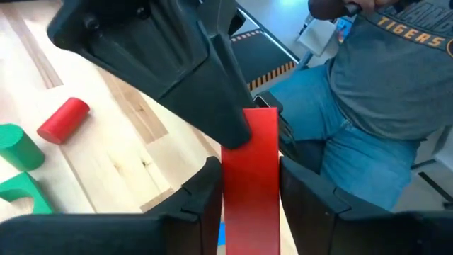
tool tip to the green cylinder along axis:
5 inches
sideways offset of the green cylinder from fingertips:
9 inches left
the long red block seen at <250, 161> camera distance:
4 inches
